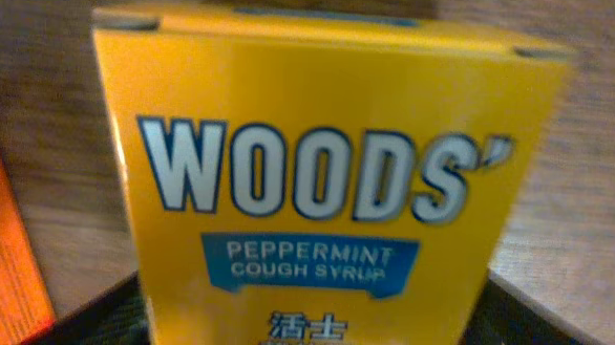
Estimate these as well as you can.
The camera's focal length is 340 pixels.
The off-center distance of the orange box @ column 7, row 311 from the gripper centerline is 80 mm to the left.
